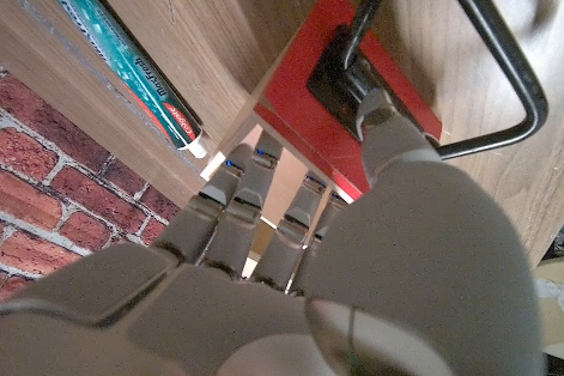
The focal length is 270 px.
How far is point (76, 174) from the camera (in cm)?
52.8
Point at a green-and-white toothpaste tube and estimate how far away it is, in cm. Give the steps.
Pixel: (127, 60)
Edges: (122, 79), (147, 59)
Apparent size = √((147 - 122)² + (79 - 59)²) = 32 px
Actual size ≈ 3.0 cm
Distance = focal length · actual size / apparent size = 270 · 3.0 / 32 = 25.3 cm
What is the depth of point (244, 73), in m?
0.23
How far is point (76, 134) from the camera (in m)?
0.52
